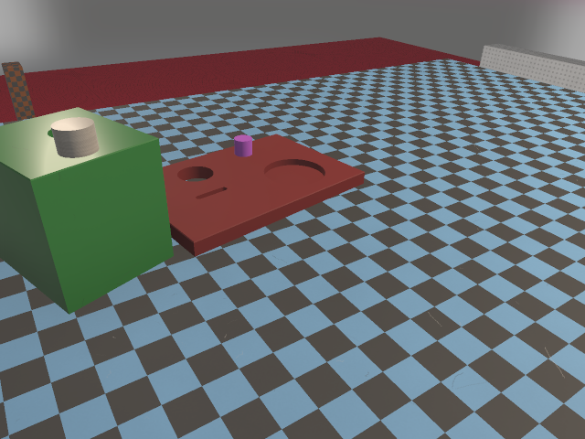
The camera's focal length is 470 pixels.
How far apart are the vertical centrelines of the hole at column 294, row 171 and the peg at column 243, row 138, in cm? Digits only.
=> 5.0
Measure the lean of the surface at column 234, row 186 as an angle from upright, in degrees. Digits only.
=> 90
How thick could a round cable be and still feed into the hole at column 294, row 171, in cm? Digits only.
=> 4.4
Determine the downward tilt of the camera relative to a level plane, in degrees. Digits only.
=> 31
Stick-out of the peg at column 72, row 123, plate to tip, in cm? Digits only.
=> 1.2
